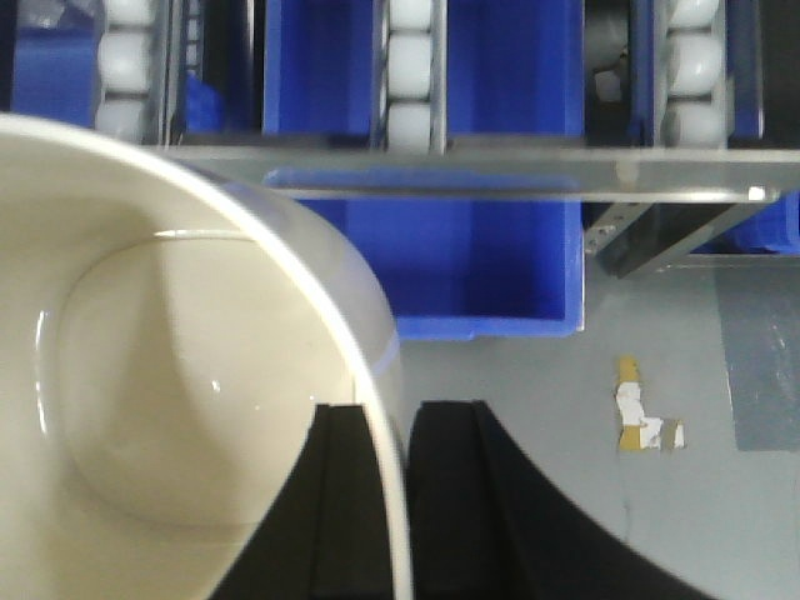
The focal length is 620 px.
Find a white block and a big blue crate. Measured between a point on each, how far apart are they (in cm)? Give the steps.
White block: at (409, 49), depth ~ 32.1 cm
Big blue crate: at (468, 269), depth ~ 81.2 cm
Gap across the image ~ 13.5 cm
Depth gap = 81.2 - 32.1 = 49.1 cm
Straight-line distance = sqrt(gap across the image**2 + depth gap**2) = sqrt(13.5**2 + 49.1**2) = 50.9 cm
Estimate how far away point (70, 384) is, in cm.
17.5
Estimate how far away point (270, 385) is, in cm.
17.5
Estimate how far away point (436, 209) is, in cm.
81.9
